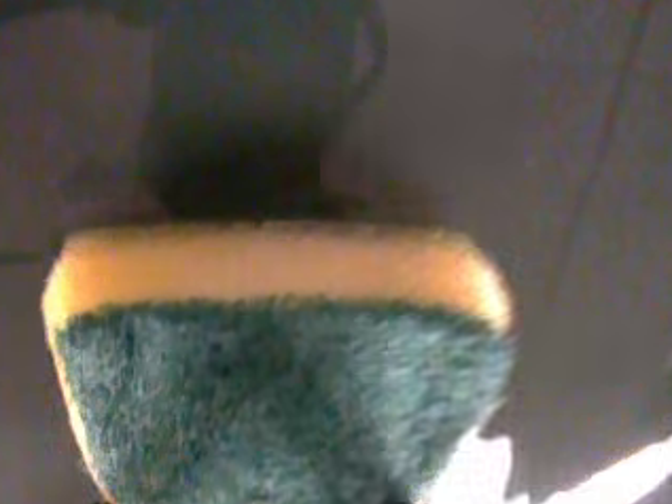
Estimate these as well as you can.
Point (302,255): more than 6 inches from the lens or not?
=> No
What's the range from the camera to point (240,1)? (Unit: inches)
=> 3.5
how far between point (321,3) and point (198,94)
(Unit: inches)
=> 0.8
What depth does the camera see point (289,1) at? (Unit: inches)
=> 3.5
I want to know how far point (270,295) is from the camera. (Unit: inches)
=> 3.0
